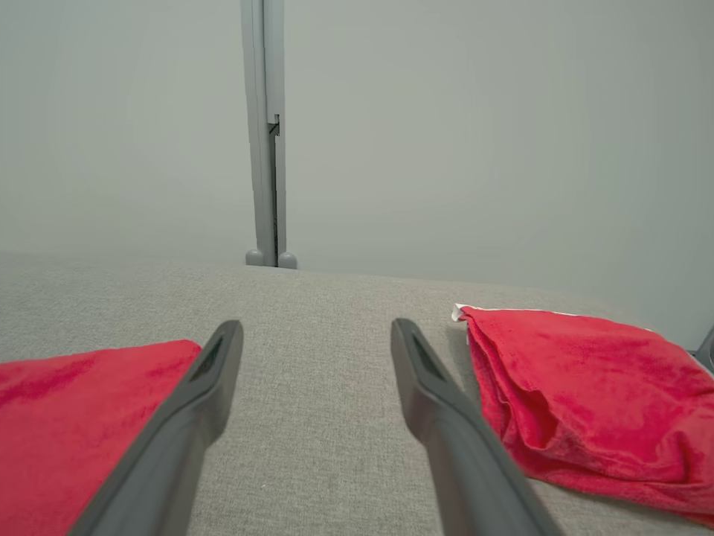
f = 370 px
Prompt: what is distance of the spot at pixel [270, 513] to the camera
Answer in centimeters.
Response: 17.2 centimeters

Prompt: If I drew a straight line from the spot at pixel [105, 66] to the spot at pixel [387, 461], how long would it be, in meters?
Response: 0.813 meters

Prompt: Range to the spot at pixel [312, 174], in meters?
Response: 0.728 meters

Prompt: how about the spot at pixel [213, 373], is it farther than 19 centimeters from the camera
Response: No

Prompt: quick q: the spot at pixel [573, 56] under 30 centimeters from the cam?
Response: No

